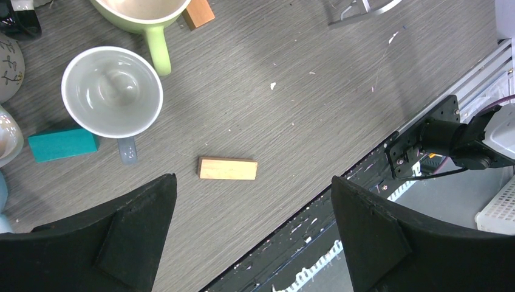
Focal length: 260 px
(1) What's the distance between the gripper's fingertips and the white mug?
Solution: The distance from the fingertips to the white mug is 19.9 cm.
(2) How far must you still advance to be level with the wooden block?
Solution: The along-axis distance from the fingertips to the wooden block works out to 11.0 cm.
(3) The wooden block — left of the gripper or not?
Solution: Yes.
